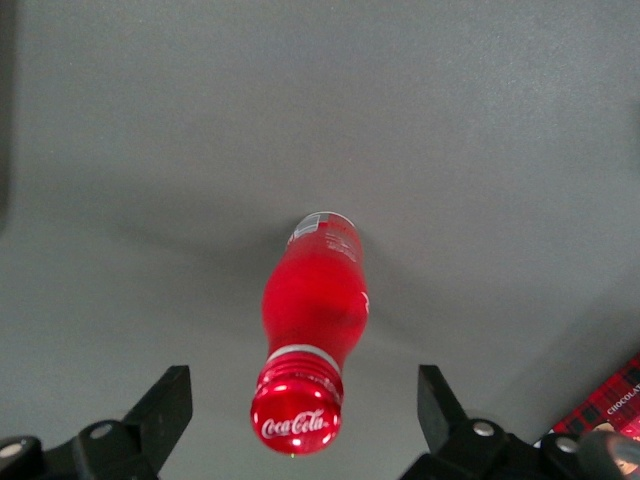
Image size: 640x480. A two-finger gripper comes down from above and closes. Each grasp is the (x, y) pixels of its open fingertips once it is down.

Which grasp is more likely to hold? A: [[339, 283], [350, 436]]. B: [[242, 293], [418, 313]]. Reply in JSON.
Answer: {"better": "A", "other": "slips"}

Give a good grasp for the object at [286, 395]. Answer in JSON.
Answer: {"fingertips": [[234, 323], [377, 396]]}

